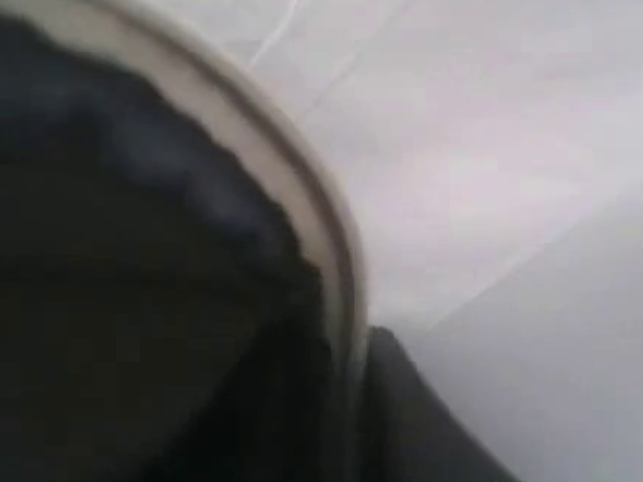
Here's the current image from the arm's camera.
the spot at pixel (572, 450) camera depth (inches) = 17.9
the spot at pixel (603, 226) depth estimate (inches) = 15.7
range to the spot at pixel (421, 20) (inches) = 16.6
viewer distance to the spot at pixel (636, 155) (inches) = 14.9
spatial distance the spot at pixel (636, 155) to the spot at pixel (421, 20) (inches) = 5.5
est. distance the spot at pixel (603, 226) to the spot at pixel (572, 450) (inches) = 5.7
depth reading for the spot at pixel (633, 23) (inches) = 14.2
